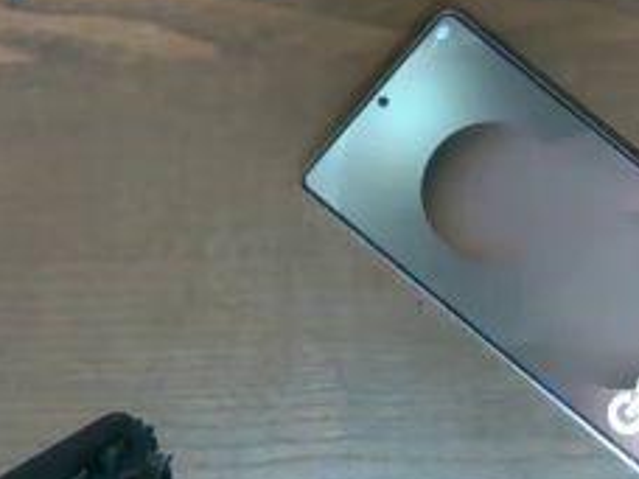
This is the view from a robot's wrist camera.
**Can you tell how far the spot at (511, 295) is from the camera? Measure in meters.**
The camera is separated from the spot at (511, 295) by 0.287 meters.

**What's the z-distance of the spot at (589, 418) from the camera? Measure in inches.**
The spot at (589, 418) is at a depth of 11.1 inches.

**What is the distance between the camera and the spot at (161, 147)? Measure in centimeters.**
The spot at (161, 147) sits 31.5 centimeters from the camera.

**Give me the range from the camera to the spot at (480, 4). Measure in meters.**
The estimated depth of the spot at (480, 4) from the camera is 0.304 meters.

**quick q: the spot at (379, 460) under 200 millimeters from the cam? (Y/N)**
N

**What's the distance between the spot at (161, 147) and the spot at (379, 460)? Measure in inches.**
A straight line from the spot at (161, 147) to the spot at (379, 460) would be 4.9 inches long.

